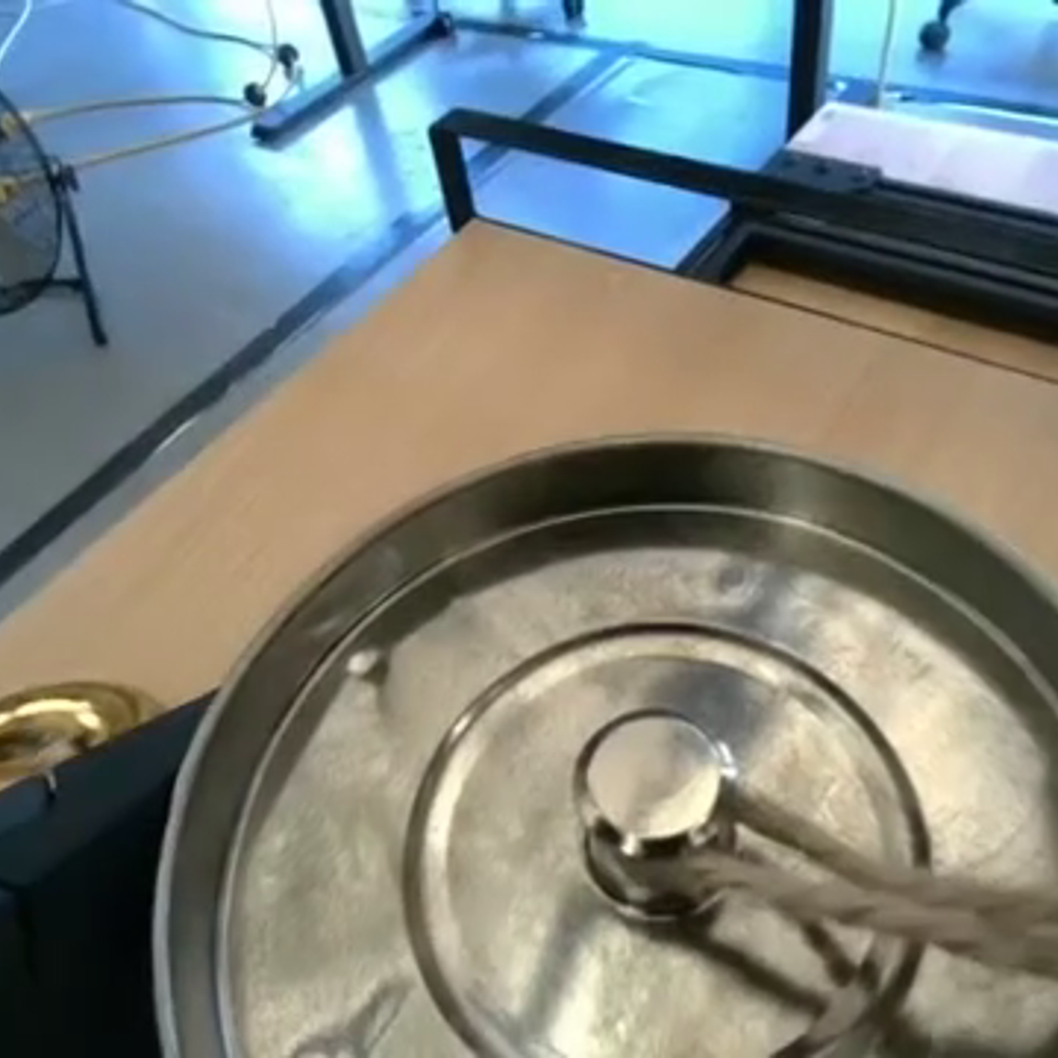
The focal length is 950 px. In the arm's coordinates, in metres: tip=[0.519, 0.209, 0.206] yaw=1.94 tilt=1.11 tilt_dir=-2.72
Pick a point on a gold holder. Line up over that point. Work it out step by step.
Gold holder: at (42, 724)
Where the gripper would land: (663, 911)
Error right in the picture ≈ -0.115 m
Error up in the picture ≈ 0.036 m
Picture right, in the arm's axes = (cos(yaw), sin(yaw)) = (cos(1.94), sin(1.94)) = (-0.361, 0.933)
Picture up, in the arm's axes = (-sin(yaw), cos(yaw)) = (-0.933, -0.361)
Move = error right · picture right + error up · picture up = -0.115 · (-0.361, 0.933) + 0.036 · (-0.933, -0.361) = (0.008, -0.120) m
Target = tip + move = (0.519, 0.209) + (0.008, -0.120) = (0.527, 0.089) m
Distance to move = √(0.008² + (-0.120)²) = 0.120 m
Lined up already (within 0.02 m)? 0.120 ≥ 0.02, so no
